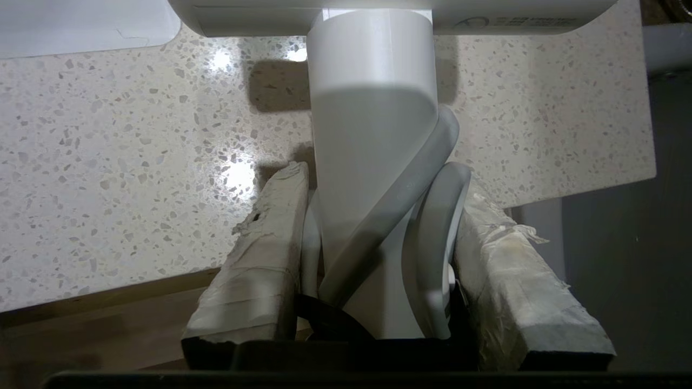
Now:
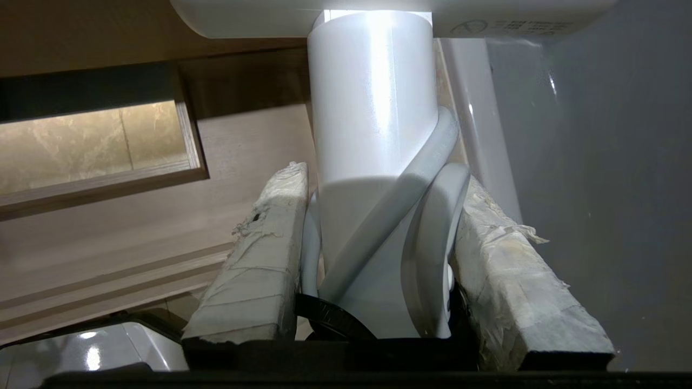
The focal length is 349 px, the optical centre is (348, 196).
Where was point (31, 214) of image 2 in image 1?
[91, 313]
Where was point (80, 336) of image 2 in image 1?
out of view
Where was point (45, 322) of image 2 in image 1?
out of view
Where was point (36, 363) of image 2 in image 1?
out of view
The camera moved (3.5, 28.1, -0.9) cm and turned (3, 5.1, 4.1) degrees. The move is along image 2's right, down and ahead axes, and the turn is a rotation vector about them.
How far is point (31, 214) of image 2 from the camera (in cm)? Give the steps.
In image 1: (91, 313)
Lens distortion: small
Corrected for the turn = (91, 313) rotated by (-3, -5.1, -4.1) degrees = (44, 365)
Parallax in y = 365 - 214 = 151 px
Pixels from centre = 365 - 196 = 169 px
Depth = (focal length * move down - pixels from centre * move ahead) / parallax = (349 * 28.1 - 169 * (-0.9)) / 151 = (9806.9 - (-152.1)) / 151 = 9959 / 151 = 66.0 cm
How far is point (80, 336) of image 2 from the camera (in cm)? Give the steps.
In image 1: out of view, so can't triangulate
Depth: about 68.1 cm
